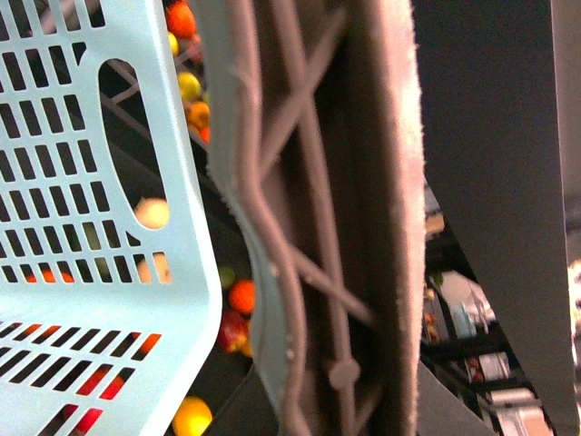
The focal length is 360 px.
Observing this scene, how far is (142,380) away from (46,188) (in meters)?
0.147

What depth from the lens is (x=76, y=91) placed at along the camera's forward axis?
0.726 feet

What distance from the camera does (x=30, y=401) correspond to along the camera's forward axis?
20.8 centimetres

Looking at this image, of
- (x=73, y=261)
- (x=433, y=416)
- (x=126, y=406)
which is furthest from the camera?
(x=73, y=261)

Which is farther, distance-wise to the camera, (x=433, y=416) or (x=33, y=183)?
(x=33, y=183)

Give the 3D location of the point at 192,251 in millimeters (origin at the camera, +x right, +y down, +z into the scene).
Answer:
(-64, 19, 236)

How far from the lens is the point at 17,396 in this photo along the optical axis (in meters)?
0.211

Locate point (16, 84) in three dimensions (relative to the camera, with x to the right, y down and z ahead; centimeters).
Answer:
(-17.4, -8.7, 22.8)

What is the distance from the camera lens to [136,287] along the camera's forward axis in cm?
26.0

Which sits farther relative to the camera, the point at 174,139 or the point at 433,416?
the point at 174,139

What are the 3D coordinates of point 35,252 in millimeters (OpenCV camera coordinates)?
(-194, 23, 274)

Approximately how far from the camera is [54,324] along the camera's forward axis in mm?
255

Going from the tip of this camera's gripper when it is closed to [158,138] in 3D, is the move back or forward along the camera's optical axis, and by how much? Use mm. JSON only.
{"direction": "forward", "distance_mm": 107}

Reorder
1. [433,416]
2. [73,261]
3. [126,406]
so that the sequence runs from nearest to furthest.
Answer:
[433,416] < [126,406] < [73,261]

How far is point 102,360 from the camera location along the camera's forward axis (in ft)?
0.735

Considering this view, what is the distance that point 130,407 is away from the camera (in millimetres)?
190

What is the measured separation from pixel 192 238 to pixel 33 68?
0.145 metres

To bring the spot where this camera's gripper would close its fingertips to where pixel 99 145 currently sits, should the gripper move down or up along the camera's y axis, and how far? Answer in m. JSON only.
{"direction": "up", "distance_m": 0.070}

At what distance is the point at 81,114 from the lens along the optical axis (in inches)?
9.24

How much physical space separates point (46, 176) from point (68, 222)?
3.5cm

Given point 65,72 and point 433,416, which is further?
point 65,72

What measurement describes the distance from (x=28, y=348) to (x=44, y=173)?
11.8 centimetres

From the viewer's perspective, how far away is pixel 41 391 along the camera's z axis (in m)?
0.213

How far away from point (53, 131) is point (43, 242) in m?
0.081

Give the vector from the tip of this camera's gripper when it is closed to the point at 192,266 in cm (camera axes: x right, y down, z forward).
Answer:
(-7.4, 0.9, 13.9)

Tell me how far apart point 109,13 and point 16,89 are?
0.291 feet

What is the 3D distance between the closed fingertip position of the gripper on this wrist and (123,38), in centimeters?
18.6
